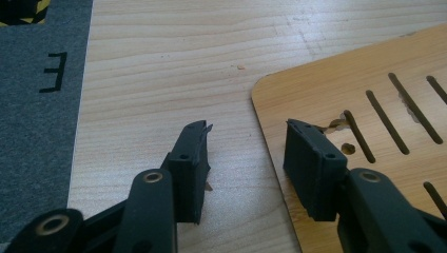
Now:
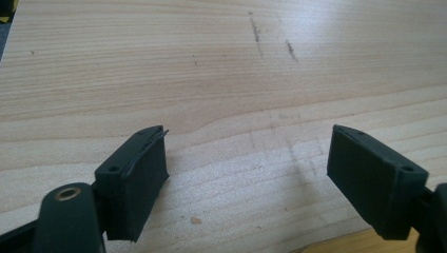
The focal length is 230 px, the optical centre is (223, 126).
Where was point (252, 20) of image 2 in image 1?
out of view
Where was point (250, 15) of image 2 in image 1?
out of view
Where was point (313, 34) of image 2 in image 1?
out of view
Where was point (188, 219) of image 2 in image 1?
[235, 68]
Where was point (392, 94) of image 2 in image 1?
[377, 10]
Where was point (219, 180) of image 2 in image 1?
[254, 50]
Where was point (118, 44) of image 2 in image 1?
out of view
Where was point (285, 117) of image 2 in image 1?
[297, 19]
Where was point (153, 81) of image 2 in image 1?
out of view
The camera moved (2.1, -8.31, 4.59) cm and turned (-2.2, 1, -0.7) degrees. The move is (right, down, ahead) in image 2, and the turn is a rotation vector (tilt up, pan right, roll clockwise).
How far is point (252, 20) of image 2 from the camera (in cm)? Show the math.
Same point in image 1: out of view, so can't triangulate
Depth by eye ≈ 16.0 cm
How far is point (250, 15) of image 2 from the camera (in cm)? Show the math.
Same point in image 1: out of view, so can't triangulate
Depth by eye ≈ 16.3 cm
